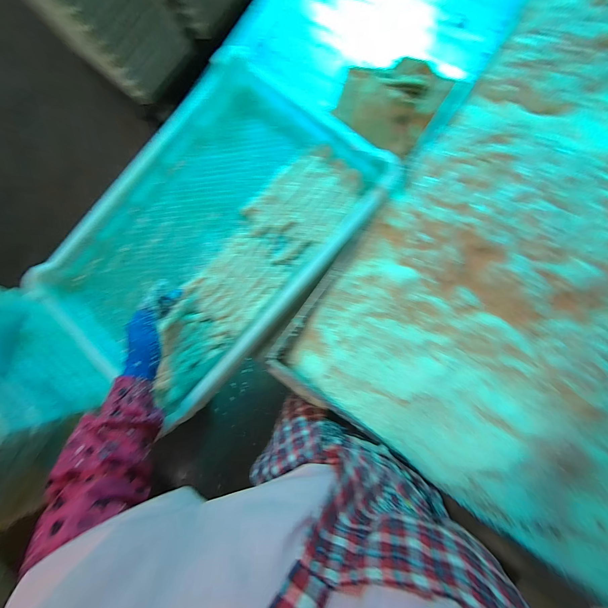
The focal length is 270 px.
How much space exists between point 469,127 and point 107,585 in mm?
677

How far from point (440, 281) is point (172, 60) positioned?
5.765 feet

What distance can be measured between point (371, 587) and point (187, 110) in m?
0.689

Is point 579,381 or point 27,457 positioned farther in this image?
point 27,457

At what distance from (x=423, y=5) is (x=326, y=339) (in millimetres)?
778

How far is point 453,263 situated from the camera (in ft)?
1.391

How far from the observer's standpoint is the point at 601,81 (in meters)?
0.420

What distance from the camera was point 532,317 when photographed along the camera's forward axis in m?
0.408

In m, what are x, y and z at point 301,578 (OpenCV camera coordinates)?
(-0.002, 0.183, 0.180)

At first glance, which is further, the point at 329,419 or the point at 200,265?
the point at 200,265

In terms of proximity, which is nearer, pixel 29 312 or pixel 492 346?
pixel 492 346

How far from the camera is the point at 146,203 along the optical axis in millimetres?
524

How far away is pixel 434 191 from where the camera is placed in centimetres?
43.5

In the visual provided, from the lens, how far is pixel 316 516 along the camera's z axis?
217 mm

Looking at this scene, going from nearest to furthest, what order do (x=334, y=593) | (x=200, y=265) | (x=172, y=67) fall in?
1. (x=334, y=593)
2. (x=200, y=265)
3. (x=172, y=67)

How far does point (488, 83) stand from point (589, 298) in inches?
15.10

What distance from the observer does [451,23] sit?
0.588 meters

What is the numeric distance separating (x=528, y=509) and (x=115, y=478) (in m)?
0.566

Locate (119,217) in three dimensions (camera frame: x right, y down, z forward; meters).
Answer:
(-0.352, -0.165, 0.515)

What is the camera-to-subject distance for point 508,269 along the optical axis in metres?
0.396

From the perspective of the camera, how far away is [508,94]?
444mm

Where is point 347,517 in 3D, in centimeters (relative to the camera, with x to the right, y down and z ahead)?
(3.9, 19.5, 24.6)

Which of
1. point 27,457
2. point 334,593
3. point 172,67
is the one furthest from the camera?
point 172,67
